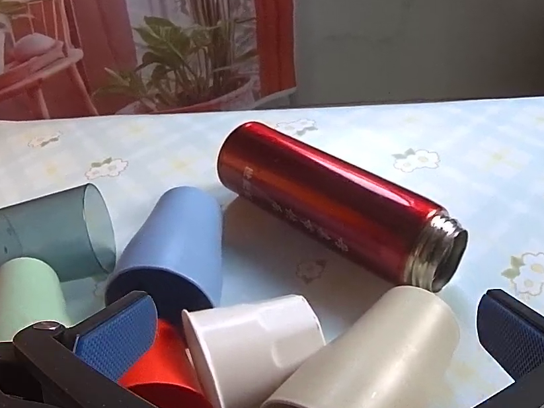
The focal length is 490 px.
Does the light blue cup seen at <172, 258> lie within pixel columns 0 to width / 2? yes
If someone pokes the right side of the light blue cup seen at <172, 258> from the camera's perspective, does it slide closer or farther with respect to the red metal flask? farther
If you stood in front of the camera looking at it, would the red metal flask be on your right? no
